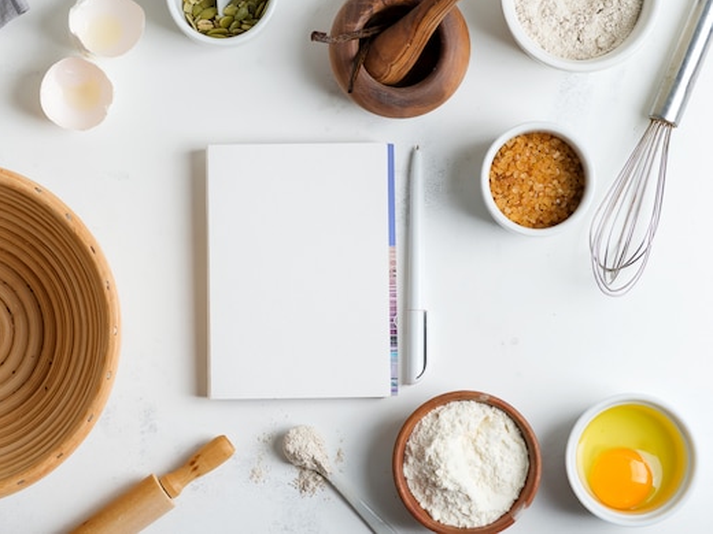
Input: How far is the wooden mortar from me, looking through this camera? I need it in cm. Leave out the unit.
Output: 92.0
Input: So how far away from us is the white bowl with egg yolk @ (631,460) in this picture? I need it in cm. Leave out the unit.
Output: 92.4
Input: Camera distance of the blank white notebook? I need it in cm. Leave out the unit.
Output: 93.8
Input: Next, the distance between the white bowl with egg yolk @ (631,460) and the point at (487,129). I need it in cm. Leave out the unit.
Output: 21.5
Input: I want to know how far the white bowl of orange crumbs @ (536,180) is from the camera. I need it in cm. Leave out the unit.
Output: 92.1
